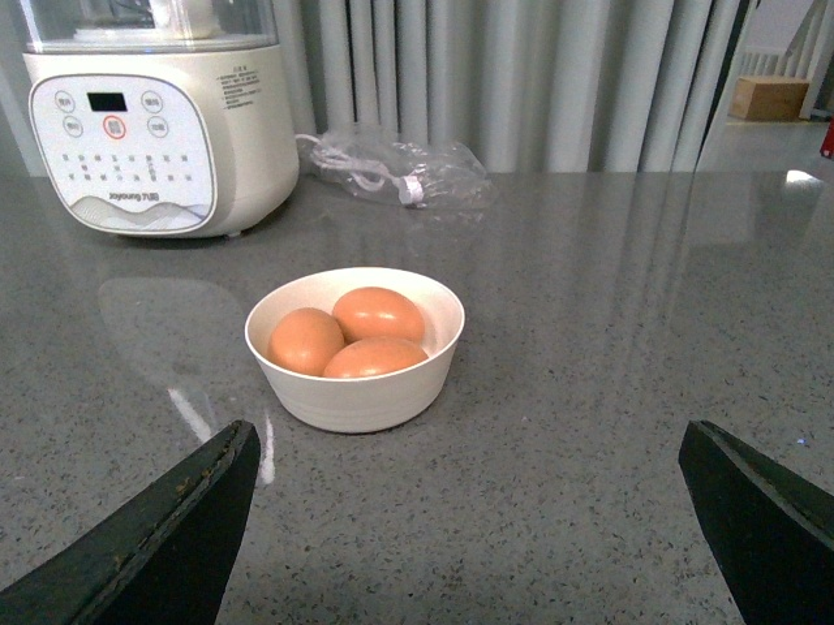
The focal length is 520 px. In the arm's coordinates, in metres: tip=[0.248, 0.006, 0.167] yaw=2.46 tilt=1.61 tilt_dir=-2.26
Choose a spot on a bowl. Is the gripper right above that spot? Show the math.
Bowl: pixel (360, 404)
Going straight down, the gripper lands: below the picture
Offset right in the picture ≈ -0.038 m
Offset up in the picture ≈ 0.125 m
Picture right, in the arm's axes = (cos(yaw), sin(yaw)) = (cos(2.46), sin(2.46)) = (-0.777, 0.630)
Picture up, in the arm's axes = (-sin(yaw), cos(yaw)) = (-0.630, -0.777)
Move = offset right × picture right + offset up × picture up = -0.038 × (-0.777, 0.630) + 0.125 × (-0.630, -0.777) = (-0.049, -0.121) m
New position = tip + move = (0.248, 0.006) + (-0.049, -0.121) = (0.199, -0.115) m
Length of the move = √((-0.049)² + (-0.121)²) = 0.131 m
Lined up (within 0.02 m)? 0.131 ≥ 0.02, so no
